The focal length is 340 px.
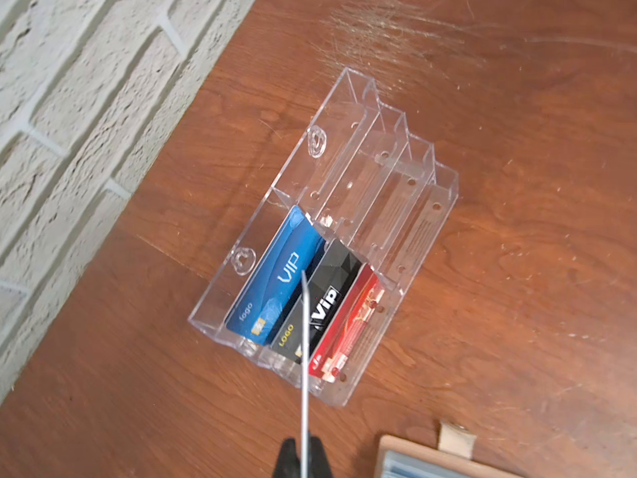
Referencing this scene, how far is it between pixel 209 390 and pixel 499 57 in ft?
1.336

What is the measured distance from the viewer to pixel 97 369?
33.5cm

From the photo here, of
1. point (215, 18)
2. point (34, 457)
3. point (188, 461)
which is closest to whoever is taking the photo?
point (188, 461)

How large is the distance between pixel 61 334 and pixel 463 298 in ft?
1.362

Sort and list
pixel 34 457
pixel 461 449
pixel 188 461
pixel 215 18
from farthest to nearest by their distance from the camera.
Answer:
pixel 215 18
pixel 34 457
pixel 188 461
pixel 461 449

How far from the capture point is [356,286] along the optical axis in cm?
25.5

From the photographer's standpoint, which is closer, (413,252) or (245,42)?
(413,252)

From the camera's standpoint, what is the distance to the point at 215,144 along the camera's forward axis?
0.393 metres

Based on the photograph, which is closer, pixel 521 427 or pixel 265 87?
pixel 521 427

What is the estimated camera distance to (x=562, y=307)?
0.874 ft

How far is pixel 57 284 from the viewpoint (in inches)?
14.78

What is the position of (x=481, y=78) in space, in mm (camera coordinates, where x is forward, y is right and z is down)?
(345, 158, -145)

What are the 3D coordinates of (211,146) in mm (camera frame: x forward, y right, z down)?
(393, -125, -99)

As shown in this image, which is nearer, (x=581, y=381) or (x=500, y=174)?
(x=581, y=381)

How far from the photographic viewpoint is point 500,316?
0.894 ft

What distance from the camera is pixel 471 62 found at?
0.353m

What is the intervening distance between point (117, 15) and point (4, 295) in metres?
0.290

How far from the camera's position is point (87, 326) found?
1.162 ft

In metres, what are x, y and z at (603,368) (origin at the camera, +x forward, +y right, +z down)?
(0.248, 0.203, 0.088)

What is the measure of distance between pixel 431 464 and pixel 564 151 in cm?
26.4

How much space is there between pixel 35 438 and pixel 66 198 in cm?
23.7

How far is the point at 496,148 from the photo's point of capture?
12.53 inches

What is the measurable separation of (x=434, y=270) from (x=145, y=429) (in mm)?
296
